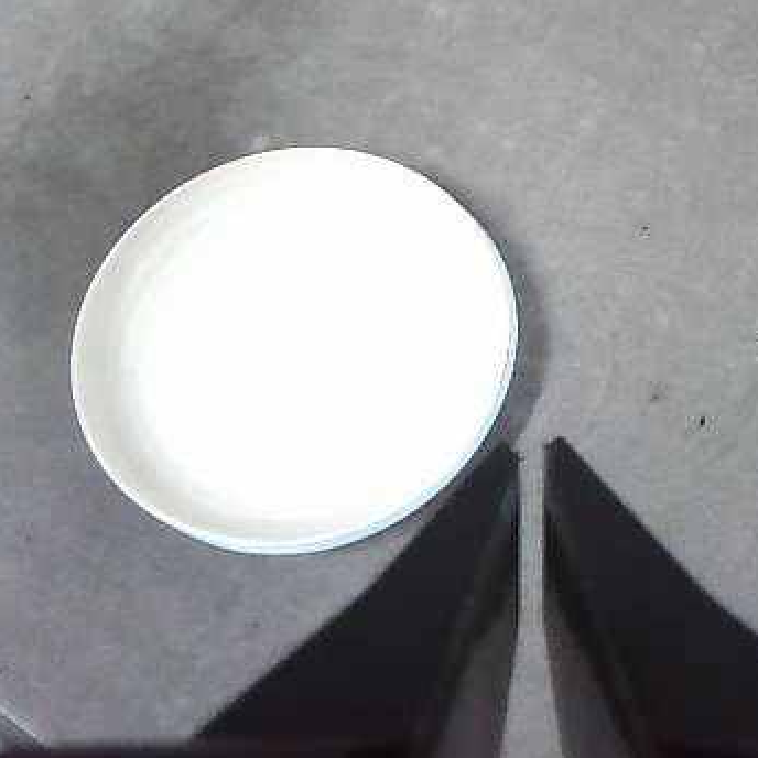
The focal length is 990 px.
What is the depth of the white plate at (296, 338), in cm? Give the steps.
Actual size ~ 20.2 cm
Opposite edges: (140, 503), (449, 195)
Size in the image = sqrt((449 - 140)**2 + (503 - 195)**2) = 436 px
Depth = focal length * actual size / size in the image = 990 * 20.2 / 436 = 45.9 cm
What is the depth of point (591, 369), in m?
0.481
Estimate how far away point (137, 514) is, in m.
0.466
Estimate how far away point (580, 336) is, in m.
0.490
